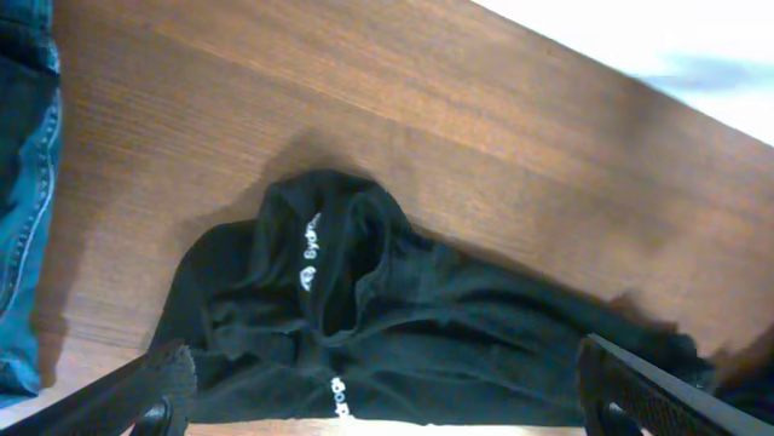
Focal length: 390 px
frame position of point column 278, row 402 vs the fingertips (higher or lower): lower
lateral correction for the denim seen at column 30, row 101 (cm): 22 left
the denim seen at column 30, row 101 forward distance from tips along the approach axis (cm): 17
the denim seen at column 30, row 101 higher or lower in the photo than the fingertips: higher
